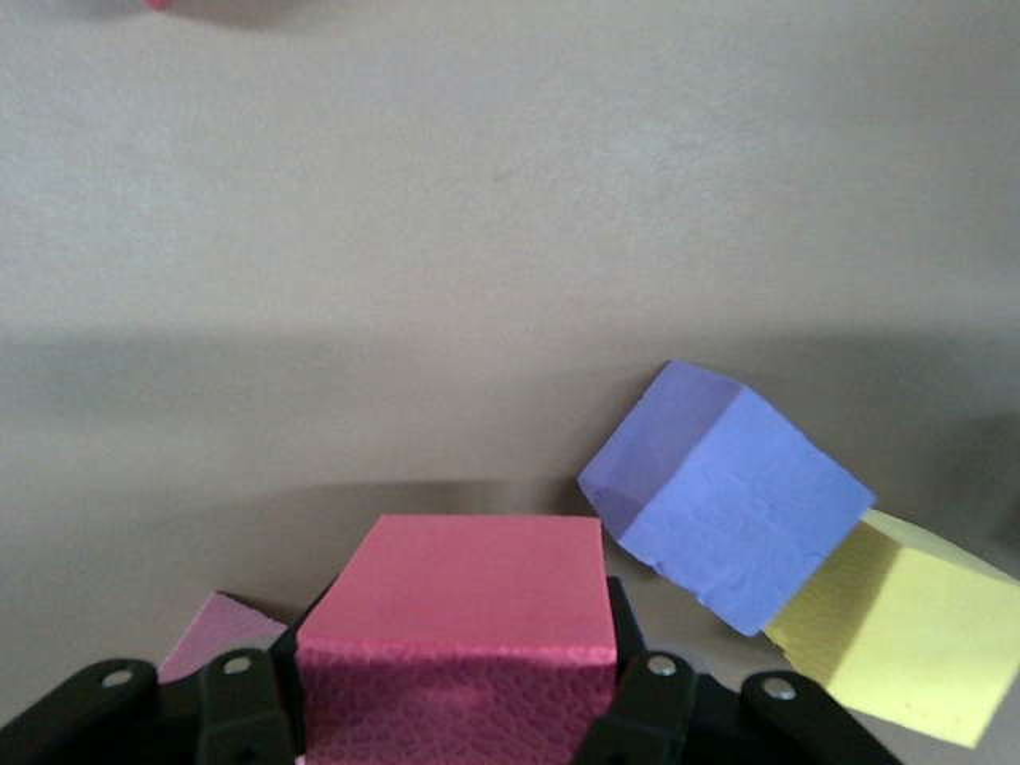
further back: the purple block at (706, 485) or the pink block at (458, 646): The purple block
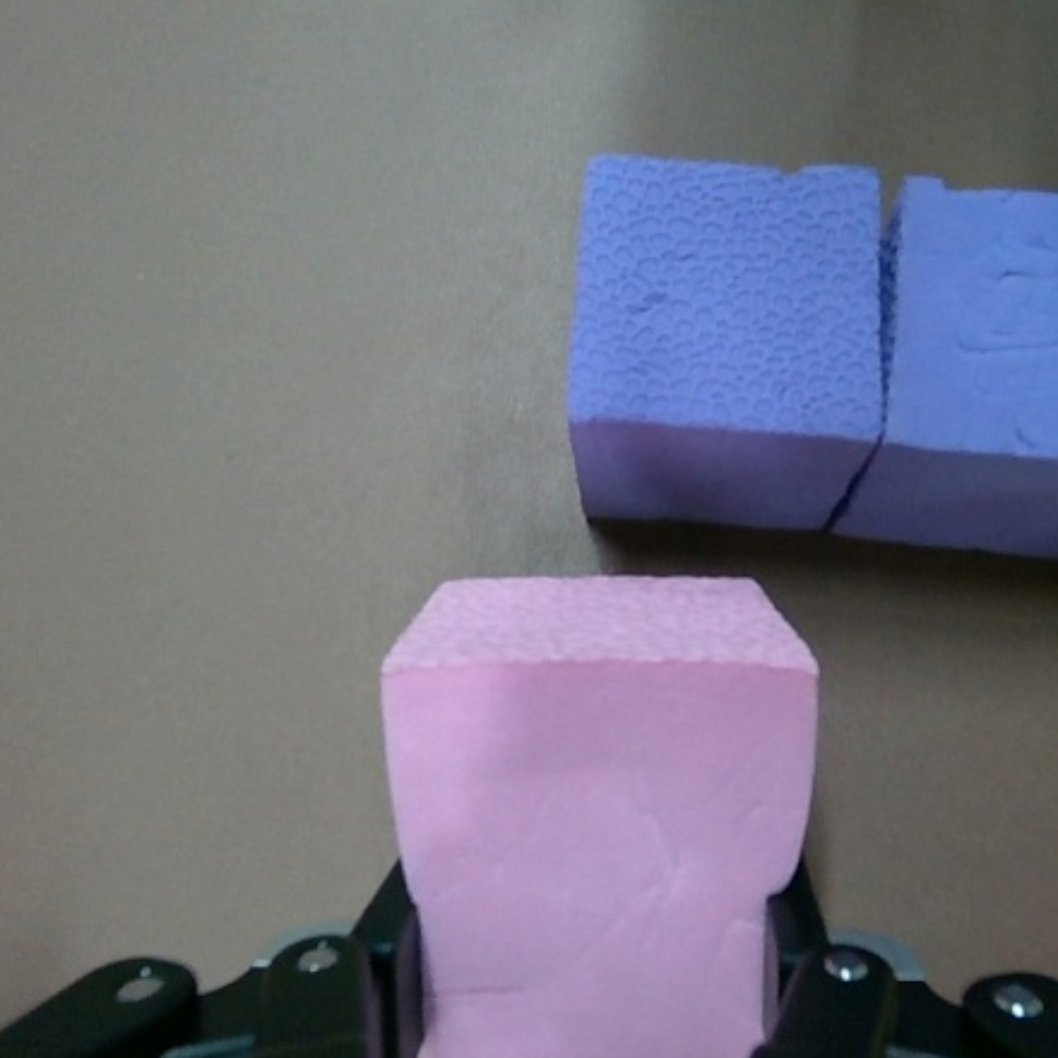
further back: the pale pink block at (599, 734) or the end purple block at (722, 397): The end purple block
